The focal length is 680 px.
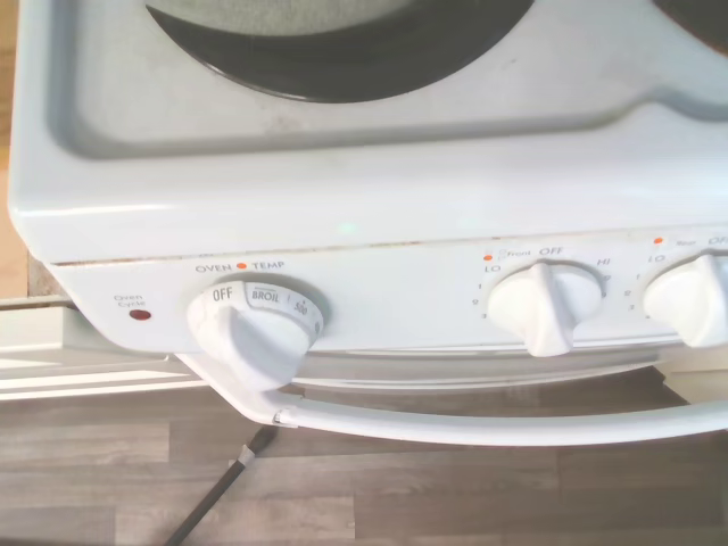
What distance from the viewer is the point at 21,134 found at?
0.875 feet

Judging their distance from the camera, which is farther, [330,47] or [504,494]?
[504,494]

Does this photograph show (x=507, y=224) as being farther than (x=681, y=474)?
No

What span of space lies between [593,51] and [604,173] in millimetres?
54

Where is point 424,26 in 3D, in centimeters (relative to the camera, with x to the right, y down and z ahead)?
(2.1, -10.1, 27.6)

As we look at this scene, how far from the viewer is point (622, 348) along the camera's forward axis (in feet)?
1.22

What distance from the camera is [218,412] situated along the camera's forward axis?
1.21 m

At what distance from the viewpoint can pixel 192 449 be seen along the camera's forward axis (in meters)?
1.20

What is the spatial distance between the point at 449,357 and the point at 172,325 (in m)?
0.15

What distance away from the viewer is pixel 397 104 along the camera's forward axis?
0.28 metres

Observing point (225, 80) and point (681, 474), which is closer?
point (225, 80)

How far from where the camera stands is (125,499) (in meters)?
1.19

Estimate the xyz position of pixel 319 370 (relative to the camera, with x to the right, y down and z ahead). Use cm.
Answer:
(-3.0, 5.1, 37.4)

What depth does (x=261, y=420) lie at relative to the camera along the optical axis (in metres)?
0.40

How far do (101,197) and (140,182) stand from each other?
16mm

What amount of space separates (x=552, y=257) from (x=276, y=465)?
38.58 inches

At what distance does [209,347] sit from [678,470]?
1.08m

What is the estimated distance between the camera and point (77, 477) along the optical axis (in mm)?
1201

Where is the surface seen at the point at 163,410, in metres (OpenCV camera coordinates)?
(-0.373, 0.236, 1.215)

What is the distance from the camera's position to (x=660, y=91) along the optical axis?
27.6 centimetres

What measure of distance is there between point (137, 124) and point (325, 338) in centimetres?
13.5
